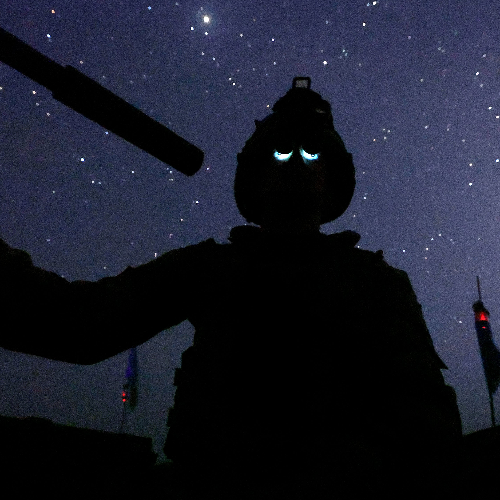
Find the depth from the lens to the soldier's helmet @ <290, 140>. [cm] 88.6
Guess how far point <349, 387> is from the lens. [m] 0.651
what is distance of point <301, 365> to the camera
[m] 0.648
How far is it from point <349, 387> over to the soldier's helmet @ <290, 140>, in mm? 471
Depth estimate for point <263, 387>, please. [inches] 24.9
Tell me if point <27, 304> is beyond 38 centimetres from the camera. yes
